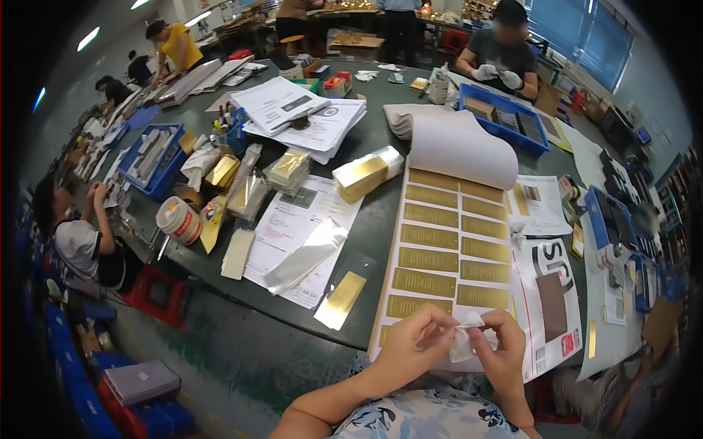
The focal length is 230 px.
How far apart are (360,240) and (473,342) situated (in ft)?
0.993

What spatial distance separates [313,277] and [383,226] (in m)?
0.181

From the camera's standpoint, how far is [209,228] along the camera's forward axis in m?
0.486

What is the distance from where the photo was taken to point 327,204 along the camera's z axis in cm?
51.0

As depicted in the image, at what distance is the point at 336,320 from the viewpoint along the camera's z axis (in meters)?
0.393

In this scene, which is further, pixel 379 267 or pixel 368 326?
pixel 379 267

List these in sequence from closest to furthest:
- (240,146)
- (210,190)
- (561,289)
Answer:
(561,289) → (210,190) → (240,146)

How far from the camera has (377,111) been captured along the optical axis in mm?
676

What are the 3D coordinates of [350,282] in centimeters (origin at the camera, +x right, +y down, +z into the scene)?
(-2.0, 11.1, 42.6)

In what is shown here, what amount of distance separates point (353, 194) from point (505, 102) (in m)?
0.760

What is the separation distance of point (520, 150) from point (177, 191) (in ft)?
3.464

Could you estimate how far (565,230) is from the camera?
1.464ft

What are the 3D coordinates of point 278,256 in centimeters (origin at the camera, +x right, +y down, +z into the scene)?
(-17.4, 6.8, 45.1)

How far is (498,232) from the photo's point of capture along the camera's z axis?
407 mm

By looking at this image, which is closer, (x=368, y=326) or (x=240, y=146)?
(x=368, y=326)

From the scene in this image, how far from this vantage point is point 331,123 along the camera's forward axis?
54.1 centimetres

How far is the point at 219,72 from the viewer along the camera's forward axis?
35.12 inches

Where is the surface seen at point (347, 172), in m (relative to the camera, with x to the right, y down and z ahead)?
(-0.029, -0.112, 0.476)

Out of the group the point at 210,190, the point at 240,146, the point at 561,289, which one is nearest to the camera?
the point at 561,289

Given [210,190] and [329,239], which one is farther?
[210,190]

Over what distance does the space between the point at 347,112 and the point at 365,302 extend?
48.0 centimetres

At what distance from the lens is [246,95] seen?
23.24 inches

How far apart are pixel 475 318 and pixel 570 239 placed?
1.739 feet
